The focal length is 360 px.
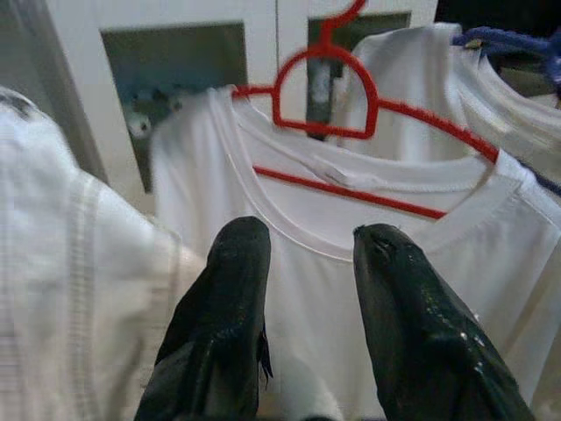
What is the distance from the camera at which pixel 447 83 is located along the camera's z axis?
1.075 feet

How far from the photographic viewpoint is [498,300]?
0.252 meters

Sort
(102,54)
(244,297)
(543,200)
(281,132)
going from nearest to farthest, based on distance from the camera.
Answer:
(244,297) → (543,200) → (281,132) → (102,54)

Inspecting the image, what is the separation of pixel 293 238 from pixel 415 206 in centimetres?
10.1

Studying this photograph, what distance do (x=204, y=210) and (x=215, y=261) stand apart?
25.7 centimetres

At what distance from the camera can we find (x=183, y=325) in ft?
0.212

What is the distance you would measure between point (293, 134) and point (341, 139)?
3.6 cm

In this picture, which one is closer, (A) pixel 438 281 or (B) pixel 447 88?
(A) pixel 438 281

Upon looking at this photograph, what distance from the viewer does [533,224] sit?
0.727 ft

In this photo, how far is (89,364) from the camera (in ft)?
0.491

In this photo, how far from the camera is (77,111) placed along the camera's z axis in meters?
0.599

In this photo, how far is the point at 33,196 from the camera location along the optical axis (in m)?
0.131

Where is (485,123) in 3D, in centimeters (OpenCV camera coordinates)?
(19.1, -8.2, 33.7)

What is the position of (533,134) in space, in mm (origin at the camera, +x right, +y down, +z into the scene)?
(230, -69, 326)

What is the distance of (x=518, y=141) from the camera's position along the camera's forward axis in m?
0.334

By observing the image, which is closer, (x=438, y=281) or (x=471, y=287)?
(x=438, y=281)

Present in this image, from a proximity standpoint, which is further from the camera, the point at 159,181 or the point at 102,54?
the point at 102,54

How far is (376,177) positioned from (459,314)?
198 millimetres

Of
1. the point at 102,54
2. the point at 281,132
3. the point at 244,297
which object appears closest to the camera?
the point at 244,297

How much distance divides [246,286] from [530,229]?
0.733 feet

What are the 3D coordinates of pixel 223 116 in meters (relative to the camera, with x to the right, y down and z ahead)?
(-0.048, -0.074, 0.282)

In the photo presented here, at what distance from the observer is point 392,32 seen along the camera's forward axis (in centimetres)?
34.8

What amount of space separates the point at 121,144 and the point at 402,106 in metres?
0.578
